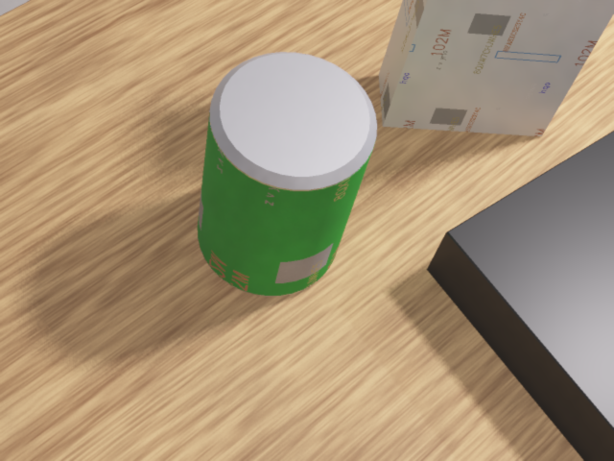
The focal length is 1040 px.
Quick one: depth of the can at (282, 171)?
43.6 cm
How far away does the spot at (112, 198) sit from the point where this was shot?
54.5 cm
What depth does the camera see the spot at (127, 383) at?
49.5 cm
Give me the range from the camera to the spot at (253, 150).
43.9 cm
Range to the spot at (337, 82)?
46.4 cm
How far is the spot at (237, 58) from me, looking through this camera?
60.3 cm
